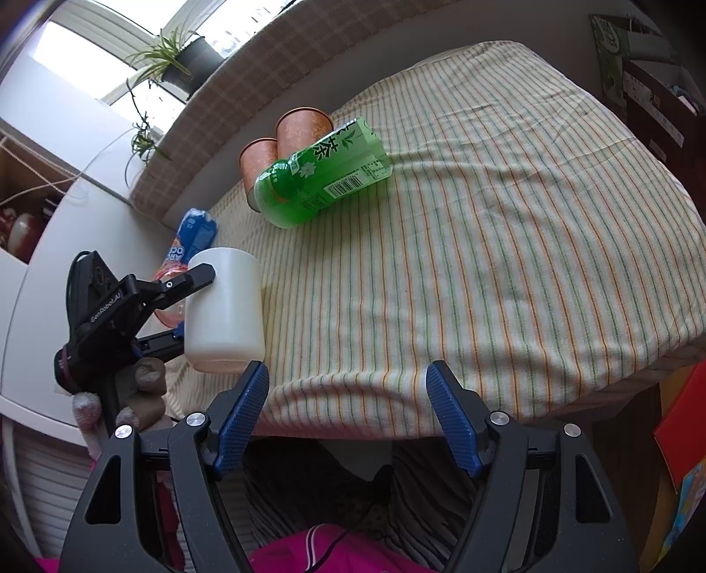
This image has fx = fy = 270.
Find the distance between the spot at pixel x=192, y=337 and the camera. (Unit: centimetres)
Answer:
18
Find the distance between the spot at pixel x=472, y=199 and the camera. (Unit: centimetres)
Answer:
16
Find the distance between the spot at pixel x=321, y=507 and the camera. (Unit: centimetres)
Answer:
33
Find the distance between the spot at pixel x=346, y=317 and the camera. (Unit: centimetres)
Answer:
19
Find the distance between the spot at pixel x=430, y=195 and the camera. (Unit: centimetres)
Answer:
19
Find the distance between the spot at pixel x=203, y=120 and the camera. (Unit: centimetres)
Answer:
42
